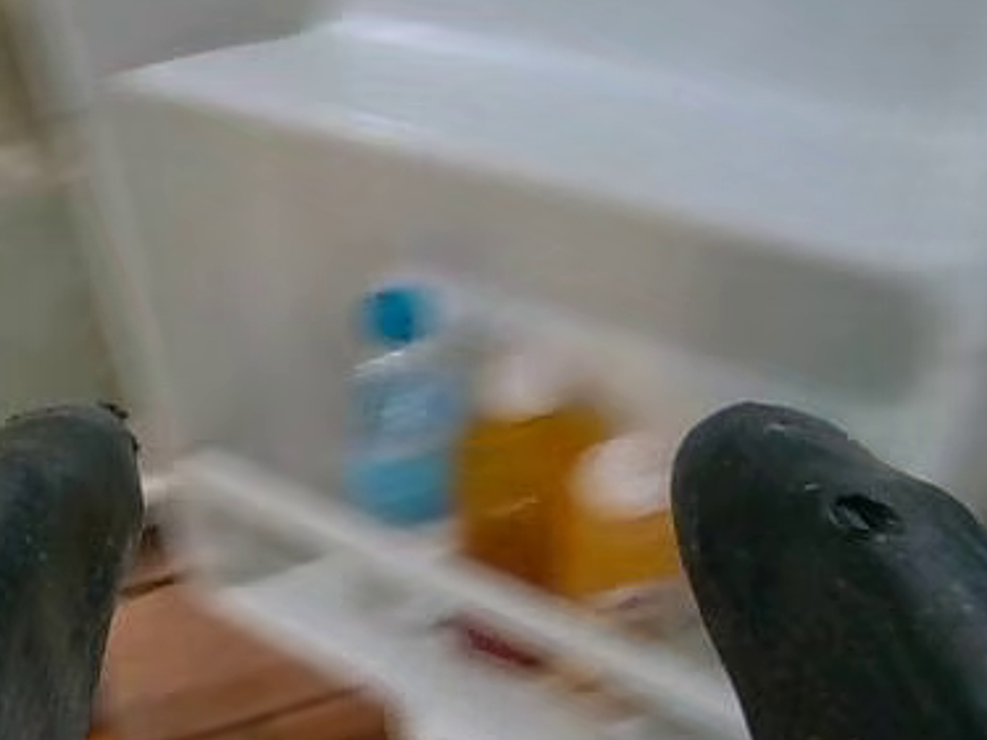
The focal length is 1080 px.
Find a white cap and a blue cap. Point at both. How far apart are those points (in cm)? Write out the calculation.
White cap: pixel (619, 477), depth ~ 43.9 cm
Blue cap: pixel (398, 312), depth ~ 45.8 cm
Offset across the image ~ 11.3 cm
Depth offset = 45.8 - 43.9 = 1.9 cm
Total distance = sqrt(offset across the image**2 + depth offset**2) = sqrt(11.3**2 + 1.9**2) = 11.5 cm
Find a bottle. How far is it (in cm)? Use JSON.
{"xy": [409, 398], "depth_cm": 47.9}
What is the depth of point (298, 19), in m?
0.42
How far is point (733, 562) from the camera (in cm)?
9.1
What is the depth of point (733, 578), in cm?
9.2
